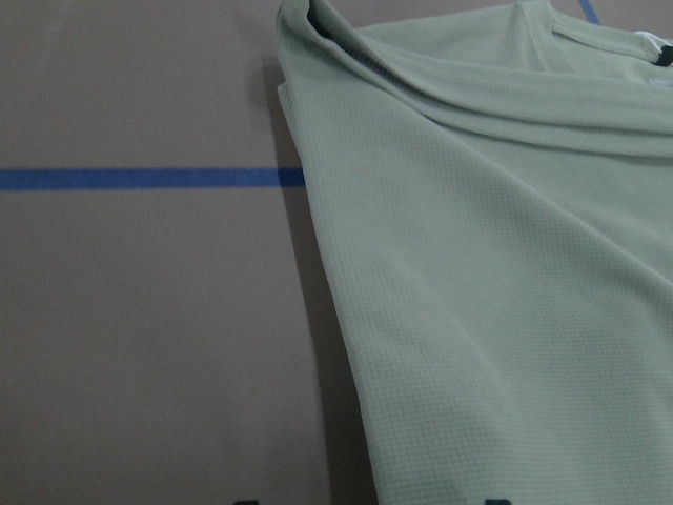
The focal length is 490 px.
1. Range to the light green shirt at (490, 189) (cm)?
24.3cm
